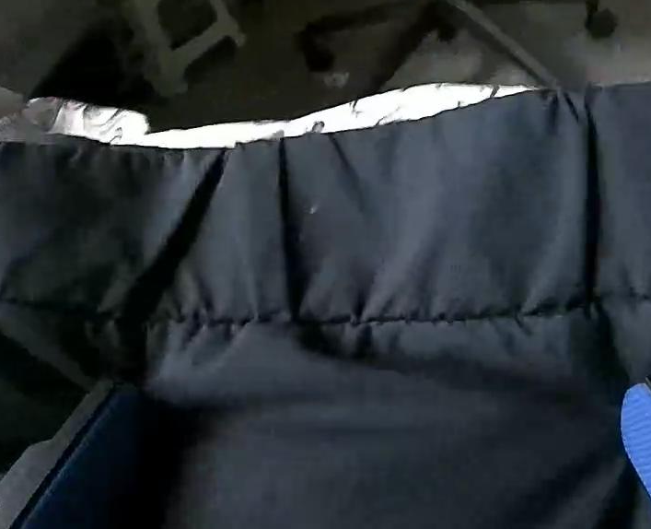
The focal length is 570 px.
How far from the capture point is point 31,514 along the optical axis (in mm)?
72

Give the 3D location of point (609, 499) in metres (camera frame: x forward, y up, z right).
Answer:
(0.094, -0.047, 0.054)

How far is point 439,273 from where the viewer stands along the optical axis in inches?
4.57

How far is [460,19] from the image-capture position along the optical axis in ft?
2.855

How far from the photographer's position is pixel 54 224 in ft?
0.473

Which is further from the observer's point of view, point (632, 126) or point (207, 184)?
point (207, 184)

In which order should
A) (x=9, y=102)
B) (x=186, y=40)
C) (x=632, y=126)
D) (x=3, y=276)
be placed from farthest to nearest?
1. (x=186, y=40)
2. (x=9, y=102)
3. (x=3, y=276)
4. (x=632, y=126)

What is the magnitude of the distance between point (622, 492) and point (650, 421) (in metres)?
0.016

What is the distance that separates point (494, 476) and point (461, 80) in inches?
40.01

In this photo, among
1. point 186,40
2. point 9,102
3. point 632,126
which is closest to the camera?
point 632,126

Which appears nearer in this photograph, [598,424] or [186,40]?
[598,424]

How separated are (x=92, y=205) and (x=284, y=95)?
105.7cm

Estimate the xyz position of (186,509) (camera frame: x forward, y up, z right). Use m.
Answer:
(0.106, -0.050, -0.029)

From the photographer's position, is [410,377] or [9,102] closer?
[410,377]

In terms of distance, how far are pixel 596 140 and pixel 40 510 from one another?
0.123m

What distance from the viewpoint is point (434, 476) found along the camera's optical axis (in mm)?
102

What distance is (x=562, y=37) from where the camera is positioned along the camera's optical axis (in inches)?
40.22

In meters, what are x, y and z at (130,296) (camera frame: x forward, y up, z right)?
(0.142, -0.009, -0.051)

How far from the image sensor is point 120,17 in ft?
3.959

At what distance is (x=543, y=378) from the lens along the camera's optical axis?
109 millimetres

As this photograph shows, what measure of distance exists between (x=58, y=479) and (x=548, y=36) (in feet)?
3.902

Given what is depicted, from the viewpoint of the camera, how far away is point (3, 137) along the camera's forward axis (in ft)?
1.583

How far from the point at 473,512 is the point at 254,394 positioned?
2.08 inches
